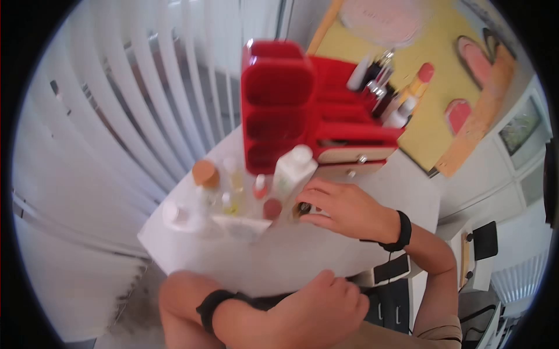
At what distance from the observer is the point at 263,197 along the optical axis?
1.268 feet

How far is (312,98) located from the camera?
0.28 metres

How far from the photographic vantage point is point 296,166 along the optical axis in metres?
0.27

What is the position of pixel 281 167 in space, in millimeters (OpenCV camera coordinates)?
(-7, -25, 280)

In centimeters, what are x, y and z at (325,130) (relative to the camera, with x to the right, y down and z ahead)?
(7.3, -9.7, 31.6)

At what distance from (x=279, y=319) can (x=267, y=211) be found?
192 millimetres

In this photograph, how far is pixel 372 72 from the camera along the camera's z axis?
0.973 ft

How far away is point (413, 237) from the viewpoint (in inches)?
9.51

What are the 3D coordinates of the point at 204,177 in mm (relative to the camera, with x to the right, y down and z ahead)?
(-160, -11, 323)

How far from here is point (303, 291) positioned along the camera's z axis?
152 mm

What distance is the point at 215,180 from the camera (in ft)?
1.15

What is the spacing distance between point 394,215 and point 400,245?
2.10 inches

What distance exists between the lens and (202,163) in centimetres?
32.5

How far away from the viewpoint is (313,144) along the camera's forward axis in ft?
1.04
